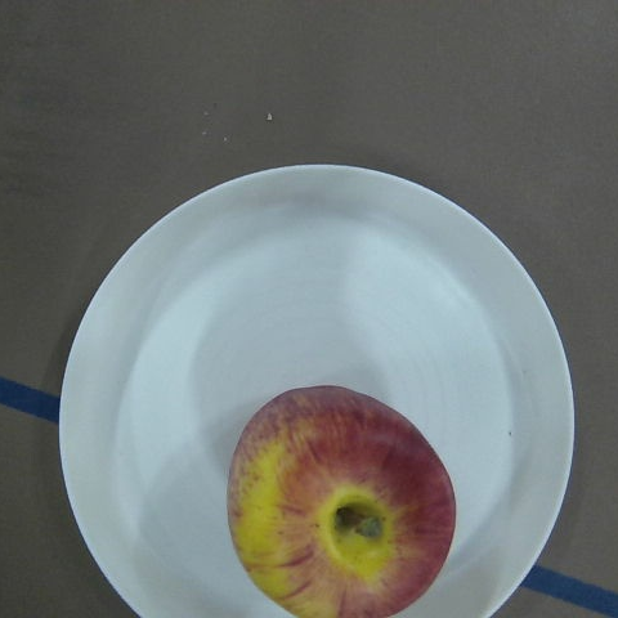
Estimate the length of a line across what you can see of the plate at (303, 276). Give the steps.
Actual size ≈ 18.8 cm
Edges: (62, 391), (571, 391)
Apparent size = 571 - 62 = 509 px
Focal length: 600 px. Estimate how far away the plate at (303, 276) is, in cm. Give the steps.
Depth = focal length × actual size / apparent size = 600 × 18.8 / 509 = 22.2 cm
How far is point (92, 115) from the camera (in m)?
0.23
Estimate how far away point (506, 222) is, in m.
0.23
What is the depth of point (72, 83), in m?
0.23
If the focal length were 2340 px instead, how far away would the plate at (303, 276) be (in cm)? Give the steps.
Depth = focal length × actual size / apparent size = 2340 × 18.8 / 509 = 86.4 cm
